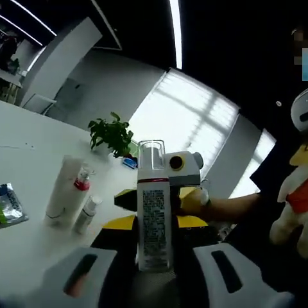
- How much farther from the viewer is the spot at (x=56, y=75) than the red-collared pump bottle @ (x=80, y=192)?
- 1.62 m
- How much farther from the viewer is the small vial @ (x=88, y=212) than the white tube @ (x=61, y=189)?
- 0.04 m
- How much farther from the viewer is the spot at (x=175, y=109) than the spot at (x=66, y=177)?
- 2.30 m
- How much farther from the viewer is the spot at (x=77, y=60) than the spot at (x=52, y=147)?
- 1.52 m
